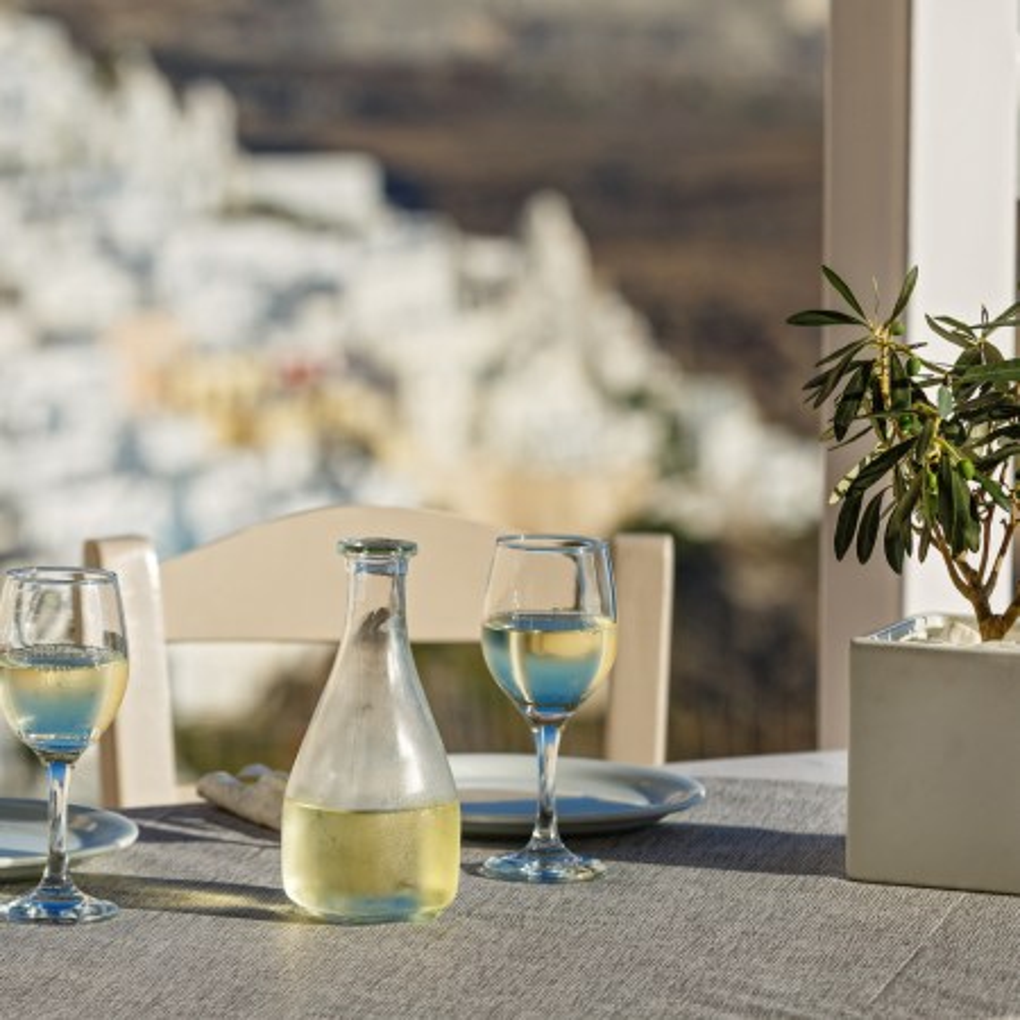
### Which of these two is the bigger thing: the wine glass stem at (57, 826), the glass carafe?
the glass carafe

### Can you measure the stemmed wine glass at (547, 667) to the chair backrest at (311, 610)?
2.3 feet

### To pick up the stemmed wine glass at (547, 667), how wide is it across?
0.2 feet

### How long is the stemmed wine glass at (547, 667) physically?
0.6 feet

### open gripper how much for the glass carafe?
0.3 feet

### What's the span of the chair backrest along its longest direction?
1.3 feet

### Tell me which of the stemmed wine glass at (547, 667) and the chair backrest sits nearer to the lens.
the stemmed wine glass

